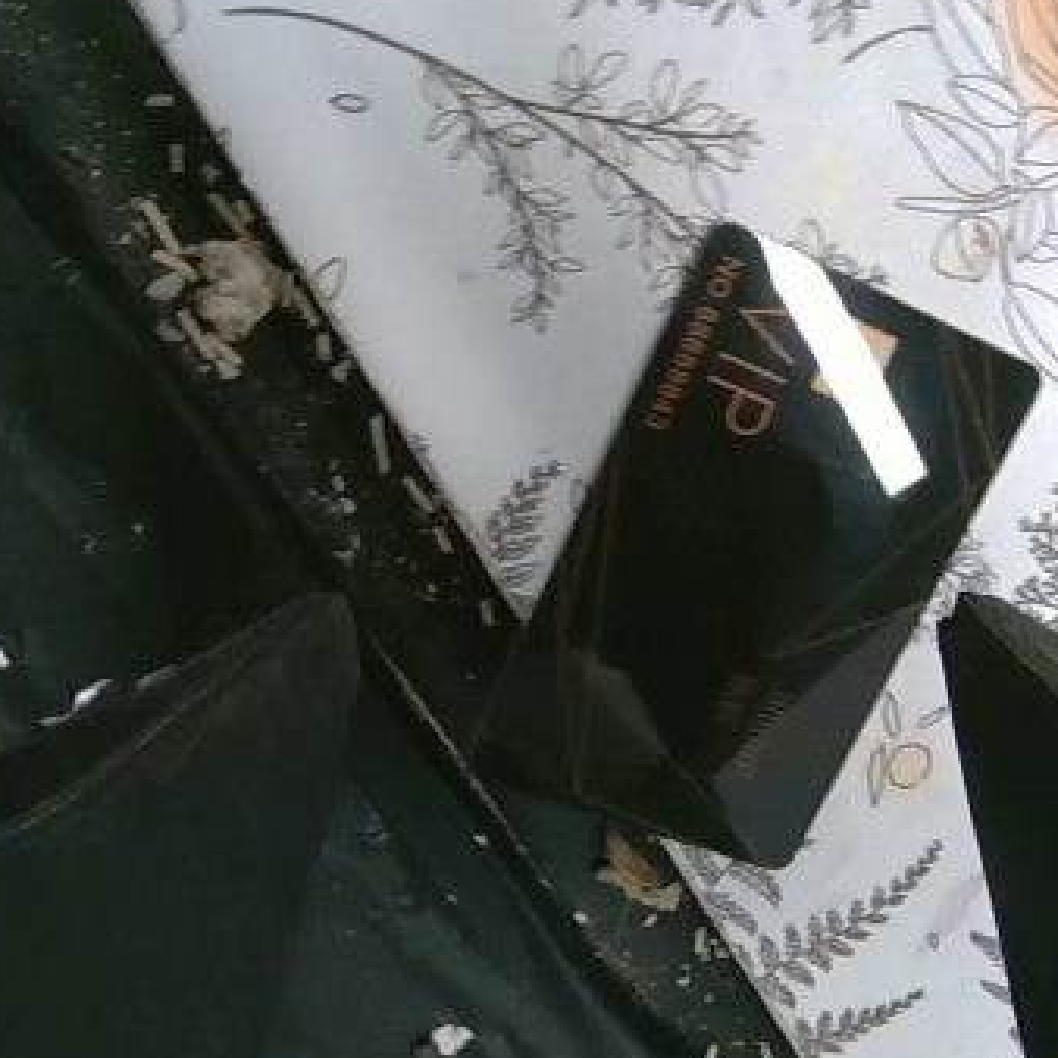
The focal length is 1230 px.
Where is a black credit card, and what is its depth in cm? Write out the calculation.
Pixel: (752, 530)
Opposite edges: (629, 823), (880, 294)
Size in the image = √((880 - 629)² + (823 - 294)²) = 586 px
True size ≈ 8.5 cm
Distance from the camera = focal length · true size / size in the image = 1230 · 8.5 / 586 = 17.8 cm
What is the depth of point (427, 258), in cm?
15.5
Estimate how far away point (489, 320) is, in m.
0.158
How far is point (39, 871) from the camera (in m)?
0.075
